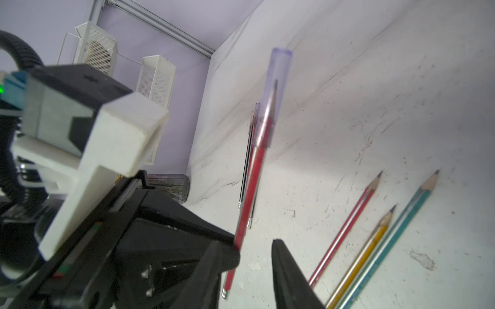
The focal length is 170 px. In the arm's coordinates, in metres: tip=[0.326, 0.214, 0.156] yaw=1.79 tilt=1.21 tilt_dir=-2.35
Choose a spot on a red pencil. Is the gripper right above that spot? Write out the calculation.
Red pencil: at (370, 189)
Spot straight below the gripper: (362, 245)
Error right in the image ≈ 0.020 m
Error up in the image ≈ 0.047 m
Image right, in the arm's axes = (cos(yaw), sin(yaw)) = (cos(1.79), sin(1.79)) = (-0.217, 0.976)
Image up, in the arm's axes = (-sin(yaw), cos(yaw)) = (-0.976, -0.217)
Move = error right × image right + error up × image up = 0.020 × (-0.217, 0.976) + 0.047 × (-0.976, -0.217) = (-0.050, 0.009) m
Target = tip + move = (0.326, 0.214) + (-0.050, 0.009) = (0.276, 0.223) m
Length of the move = √((-0.050)² + 0.009²) = 0.051 m
Lined up (within 0.02 m)? 0.051 ≥ 0.02, so no
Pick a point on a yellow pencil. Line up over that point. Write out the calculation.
Yellow pencil: at (379, 231)
Spot straight below the gripper: (362, 245)
Error right in the image ≈ 0.017 m
Error up in the image ≈ 0.012 m
Image right, in the arm's axes = (cos(yaw), sin(yaw)) = (cos(1.79), sin(1.79)) = (-0.217, 0.976)
Image up, in the arm's axes = (-sin(yaw), cos(yaw)) = (-0.976, -0.217)
Move = error right × image right + error up × image up = 0.017 × (-0.217, 0.976) + 0.012 × (-0.976, -0.217) = (-0.015, 0.014) m
Target = tip + move = (0.326, 0.214) + (-0.015, 0.014) = (0.311, 0.228) m
Length of the move = √((-0.015)² + 0.014²) = 0.021 m
Lined up before the move (within 0.02 m)? 0.021 ≥ 0.02, so no
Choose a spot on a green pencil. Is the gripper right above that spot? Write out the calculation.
Green pencil: at (423, 192)
Spot straight below the gripper: (362, 245)
Error right in the image ≈ 0.056 m
Error up in the image ≈ 0.038 m
Image right, in the arm's axes = (cos(yaw), sin(yaw)) = (cos(1.79), sin(1.79)) = (-0.217, 0.976)
Image up, in the arm's axes = (-sin(yaw), cos(yaw)) = (-0.976, -0.217)
Move = error right × image right + error up × image up = 0.056 × (-0.217, 0.976) + 0.038 × (-0.976, -0.217) = (-0.049, 0.046) m
Target = tip + move = (0.326, 0.214) + (-0.049, 0.046) = (0.277, 0.260) m
Length of the move = √((-0.049)² + 0.046²) = 0.067 m
Lined up (within 0.02 m)? 0.067 ≥ 0.02, so no
